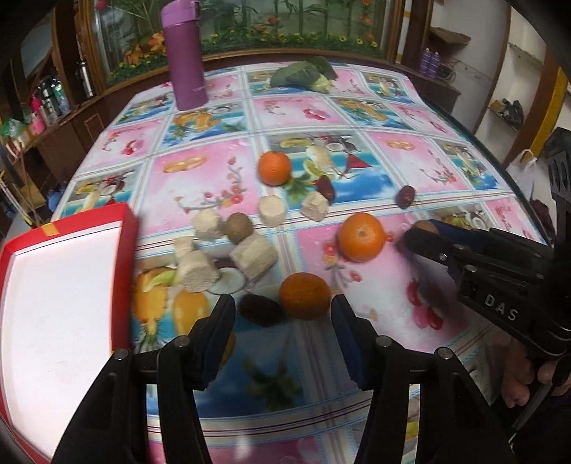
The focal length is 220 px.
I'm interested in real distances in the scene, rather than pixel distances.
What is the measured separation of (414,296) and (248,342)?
0.413 ft

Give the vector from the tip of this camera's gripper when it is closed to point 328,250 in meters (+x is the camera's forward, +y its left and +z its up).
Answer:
(0.037, -0.035, 0.028)

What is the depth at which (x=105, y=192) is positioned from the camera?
206 millimetres

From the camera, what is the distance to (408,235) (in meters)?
0.145

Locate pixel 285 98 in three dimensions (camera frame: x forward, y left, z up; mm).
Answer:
(340, -4, 261)

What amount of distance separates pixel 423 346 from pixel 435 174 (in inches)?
8.90

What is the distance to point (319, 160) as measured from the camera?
9.05 inches

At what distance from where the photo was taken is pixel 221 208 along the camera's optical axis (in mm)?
190

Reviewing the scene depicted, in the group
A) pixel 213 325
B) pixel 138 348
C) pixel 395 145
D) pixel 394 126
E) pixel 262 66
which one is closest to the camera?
pixel 213 325

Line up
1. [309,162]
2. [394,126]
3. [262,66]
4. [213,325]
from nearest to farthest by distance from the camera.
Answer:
[213,325]
[309,162]
[394,126]
[262,66]

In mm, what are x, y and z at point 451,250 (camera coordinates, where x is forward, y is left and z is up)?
(107, -103, -5)

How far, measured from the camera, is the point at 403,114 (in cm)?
34.2

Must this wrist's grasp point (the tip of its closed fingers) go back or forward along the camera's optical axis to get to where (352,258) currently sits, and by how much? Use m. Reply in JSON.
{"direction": "forward", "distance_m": 0.021}

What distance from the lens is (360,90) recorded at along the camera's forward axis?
0.401m

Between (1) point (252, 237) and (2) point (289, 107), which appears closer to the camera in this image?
(1) point (252, 237)

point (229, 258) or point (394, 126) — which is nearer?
point (229, 258)

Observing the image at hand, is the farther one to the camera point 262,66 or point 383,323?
point 262,66

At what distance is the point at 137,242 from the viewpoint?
0.553 feet

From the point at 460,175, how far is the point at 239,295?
34.2 centimetres

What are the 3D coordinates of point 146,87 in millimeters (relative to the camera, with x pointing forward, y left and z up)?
(821, 764, 860)

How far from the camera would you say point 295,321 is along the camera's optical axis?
0.451ft

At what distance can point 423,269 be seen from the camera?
15.8cm

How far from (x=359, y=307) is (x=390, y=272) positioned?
0.041 metres

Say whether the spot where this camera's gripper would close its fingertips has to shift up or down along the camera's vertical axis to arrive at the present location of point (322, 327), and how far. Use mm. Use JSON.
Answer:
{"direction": "down", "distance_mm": 21}

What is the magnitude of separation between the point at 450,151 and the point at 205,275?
41.6cm

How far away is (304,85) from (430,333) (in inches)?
18.13

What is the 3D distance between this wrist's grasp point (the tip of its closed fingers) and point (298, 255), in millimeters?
44
